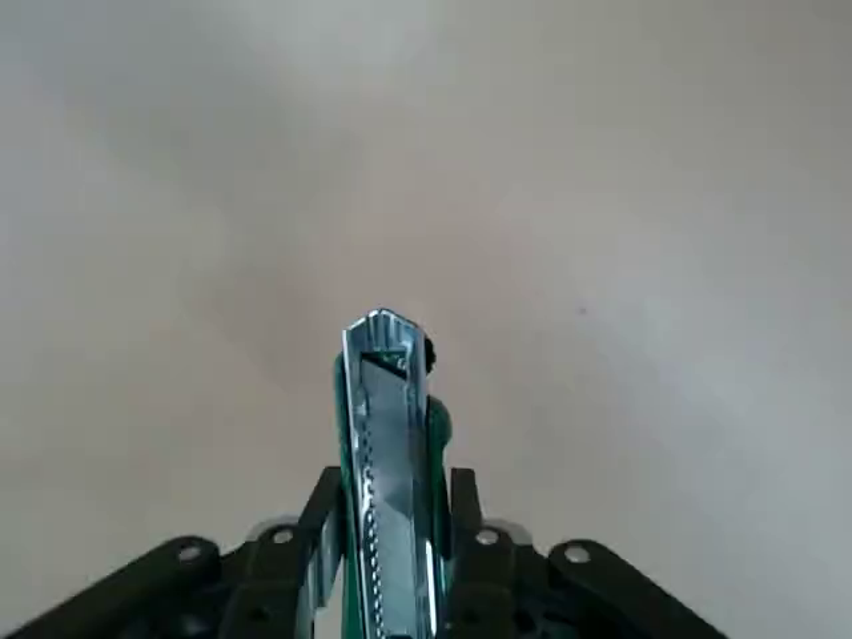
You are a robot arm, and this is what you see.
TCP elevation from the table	19.4 cm
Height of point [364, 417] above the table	20.4 cm
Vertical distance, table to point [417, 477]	20.8 cm
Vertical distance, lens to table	32.5 cm
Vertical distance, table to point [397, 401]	20.3 cm
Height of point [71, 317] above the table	0.0 cm
